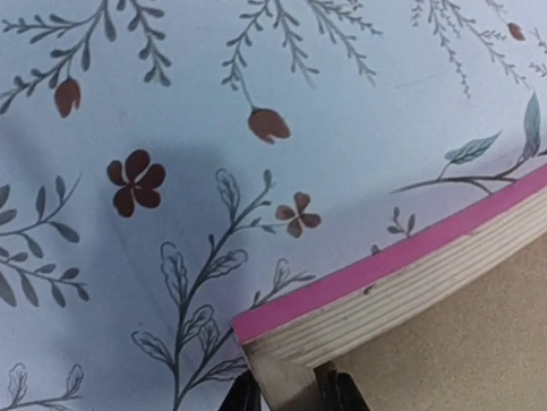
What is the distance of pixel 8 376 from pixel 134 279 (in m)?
0.055

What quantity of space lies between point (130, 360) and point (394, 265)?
7.9 centimetres

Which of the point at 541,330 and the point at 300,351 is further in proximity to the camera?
the point at 541,330

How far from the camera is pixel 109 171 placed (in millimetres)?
97

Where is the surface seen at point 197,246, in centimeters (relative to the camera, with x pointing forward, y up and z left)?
(10.2, -1.1, 2.0)

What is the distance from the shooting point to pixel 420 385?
0.107 m

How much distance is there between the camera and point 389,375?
10.5cm

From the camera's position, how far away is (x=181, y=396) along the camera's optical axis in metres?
0.103

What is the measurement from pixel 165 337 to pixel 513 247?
0.352ft

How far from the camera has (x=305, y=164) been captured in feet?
0.353

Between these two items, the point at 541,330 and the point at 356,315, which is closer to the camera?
the point at 356,315

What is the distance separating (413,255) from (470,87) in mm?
65

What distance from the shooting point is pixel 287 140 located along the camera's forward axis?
0.348 feet

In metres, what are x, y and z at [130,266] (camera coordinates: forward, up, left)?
(0.099, -0.017, 0.039)

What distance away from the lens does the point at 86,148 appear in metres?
0.095

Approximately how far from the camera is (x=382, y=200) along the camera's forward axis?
11.3 centimetres

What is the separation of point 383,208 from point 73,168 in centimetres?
9.0

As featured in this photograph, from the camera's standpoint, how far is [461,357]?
110mm

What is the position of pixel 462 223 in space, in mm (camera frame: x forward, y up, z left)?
(109, -6, -58)

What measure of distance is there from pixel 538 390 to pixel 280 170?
5.31 inches
